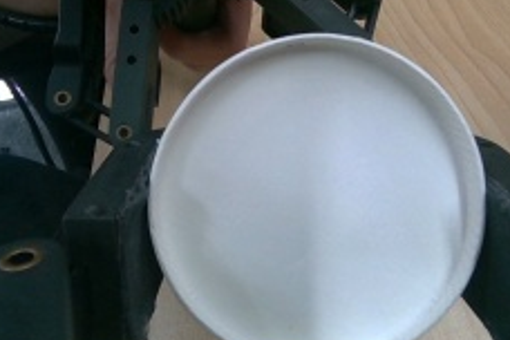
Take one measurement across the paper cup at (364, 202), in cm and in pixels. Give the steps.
Actual size ~ 5.4 cm
Edges: (150, 202), (482, 202)
Size in the image = 482 - 150 = 332 px
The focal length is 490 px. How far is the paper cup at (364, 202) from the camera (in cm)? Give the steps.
Distance from the camera = focal length * actual size / size in the image = 490 * 5.4 / 332 = 8.0 cm
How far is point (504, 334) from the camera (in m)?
0.075
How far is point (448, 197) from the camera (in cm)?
8.1
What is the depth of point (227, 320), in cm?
7.8
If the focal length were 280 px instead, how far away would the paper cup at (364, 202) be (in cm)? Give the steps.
Distance from the camera = focal length * actual size / size in the image = 280 * 5.4 / 332 = 4.6 cm
